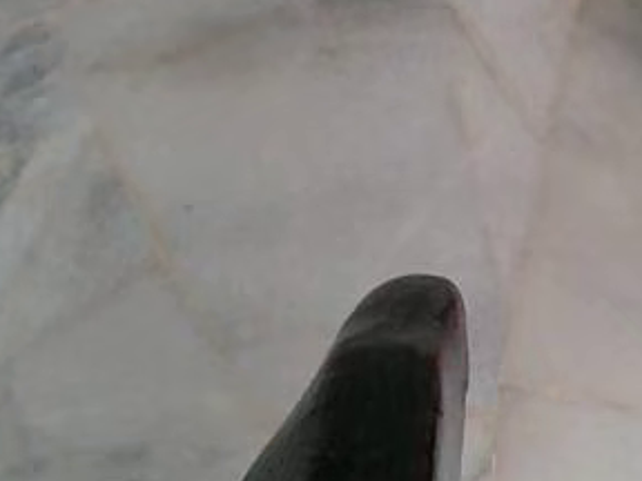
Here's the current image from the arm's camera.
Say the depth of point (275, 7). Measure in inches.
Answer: I'd say 31.0 in.
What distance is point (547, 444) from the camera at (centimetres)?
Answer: Close to 65.6 cm.
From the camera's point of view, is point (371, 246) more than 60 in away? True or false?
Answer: False
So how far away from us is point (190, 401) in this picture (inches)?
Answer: Close to 28.5 in.
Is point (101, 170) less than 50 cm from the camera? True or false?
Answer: False
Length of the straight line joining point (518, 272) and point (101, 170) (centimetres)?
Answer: Looks like 35.6 cm.
